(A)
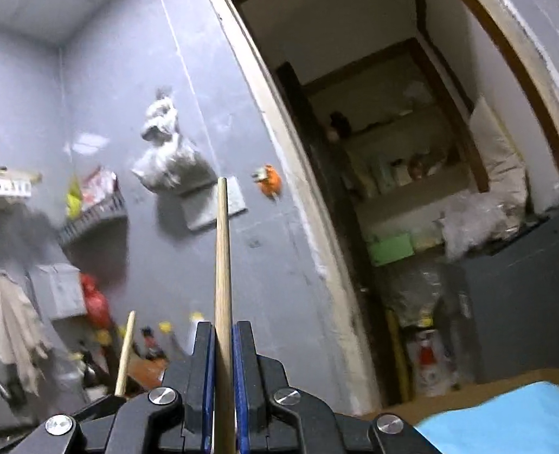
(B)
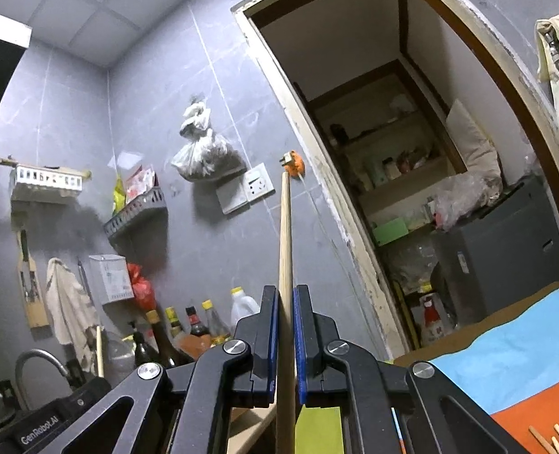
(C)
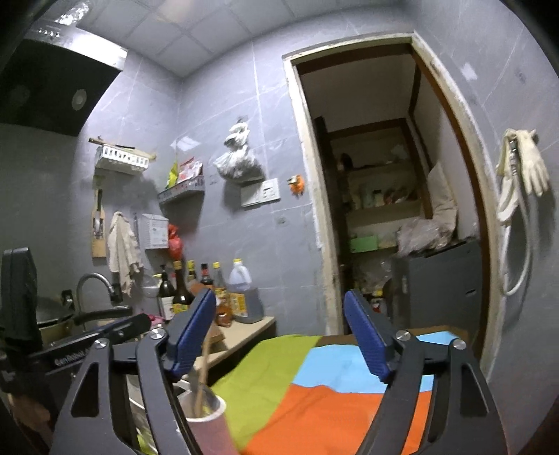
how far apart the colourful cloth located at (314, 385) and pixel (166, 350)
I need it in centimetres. 35 cm
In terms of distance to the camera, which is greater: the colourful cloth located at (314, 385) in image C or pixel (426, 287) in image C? pixel (426, 287) in image C
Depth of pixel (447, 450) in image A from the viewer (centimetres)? 30 cm
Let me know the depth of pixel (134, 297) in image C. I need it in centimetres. 77 cm
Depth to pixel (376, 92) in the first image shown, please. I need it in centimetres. 195 cm
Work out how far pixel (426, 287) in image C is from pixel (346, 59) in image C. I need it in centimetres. 126 cm
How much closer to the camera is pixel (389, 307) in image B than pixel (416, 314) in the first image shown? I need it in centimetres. 114 cm
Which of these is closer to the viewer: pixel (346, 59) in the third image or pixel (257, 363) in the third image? pixel (257, 363) in the third image
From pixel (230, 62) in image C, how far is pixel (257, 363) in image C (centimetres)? 148 cm
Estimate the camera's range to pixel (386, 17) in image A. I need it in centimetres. 171 cm
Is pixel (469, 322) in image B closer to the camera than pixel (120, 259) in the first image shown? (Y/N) N
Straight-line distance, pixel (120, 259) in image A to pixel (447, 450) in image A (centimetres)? 98 cm
